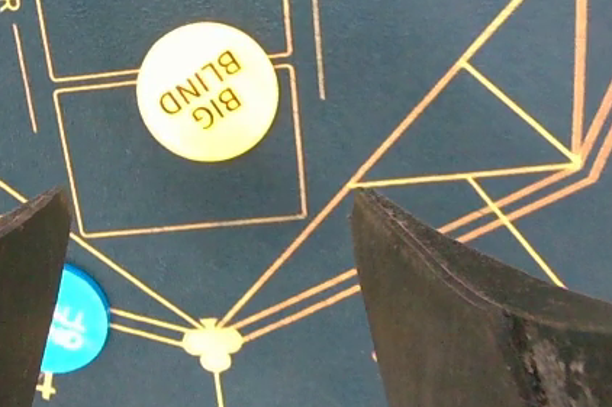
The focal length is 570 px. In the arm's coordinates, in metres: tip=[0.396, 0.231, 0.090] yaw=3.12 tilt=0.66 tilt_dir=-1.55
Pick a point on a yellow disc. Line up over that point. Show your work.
Yellow disc: pixel (208, 80)
Where the gripper would land: (221, 146)
Offset right in the image ≈ -0.005 m
Offset up in the image ≈ 0.025 m
Image right, in the arm's axes = (cos(yaw), sin(yaw)) = (cos(3.12), sin(3.12)) = (-1.000, 0.022)
Image up, in the arm's axes = (-sin(yaw), cos(yaw)) = (-0.022, -1.000)
Move = offset right × image right + offset up × image up = -0.005 × (-1.000, 0.022) + 0.025 × (-0.022, -1.000) = (0.004, -0.025) m
Target = tip + move = (0.396, 0.231) + (0.004, -0.025) = (0.400, 0.206) m
Length of the move = √(0.004² + (-0.025)²) = 0.025 m
Already lined up (within 0.02 m)? 0.025 ≥ 0.02, so no
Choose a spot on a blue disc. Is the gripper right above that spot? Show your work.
Blue disc: pixel (79, 328)
Where the gripper would land: (221, 146)
Offset right in the image ≈ -0.060 m
Offset up in the image ≈ -0.077 m
Image right, in the arm's axes = (cos(yaw), sin(yaw)) = (cos(3.12), sin(3.12)) = (-1.000, 0.022)
Image up, in the arm's axes = (-sin(yaw), cos(yaw)) = (-0.022, -1.000)
Move = offset right × image right + offset up × image up = -0.060 × (-1.000, 0.022) + (-0.077) × (-0.022, -1.000) = (0.062, 0.076) m
Target = tip + move = (0.396, 0.231) + (0.062, 0.076) = (0.458, 0.307) m
Length of the move = √(0.062² + 0.076²) = 0.098 m
Lined up (within 0.02 m)? 0.098 ≥ 0.02, so no
